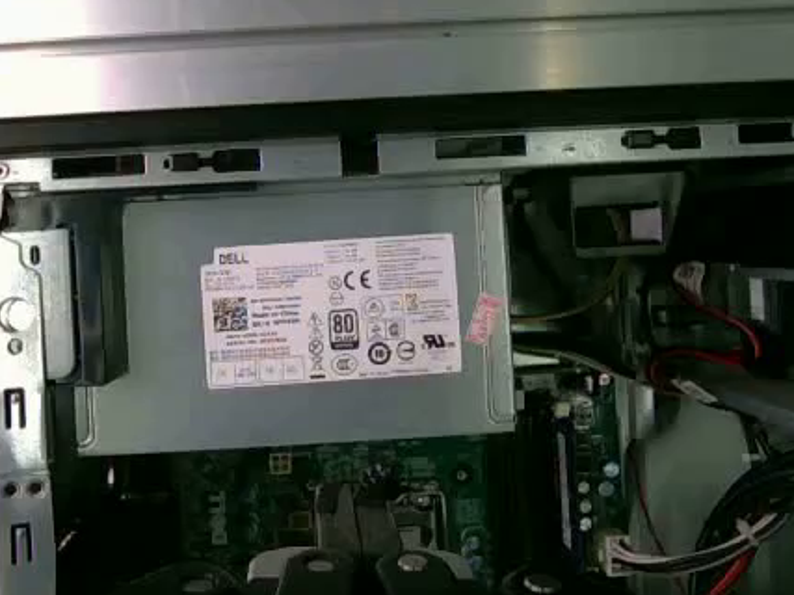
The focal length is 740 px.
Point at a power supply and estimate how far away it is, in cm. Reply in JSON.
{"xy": [300, 307], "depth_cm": 22.3}
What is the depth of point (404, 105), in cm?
21.5
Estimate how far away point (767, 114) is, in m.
0.22
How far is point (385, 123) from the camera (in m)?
0.21
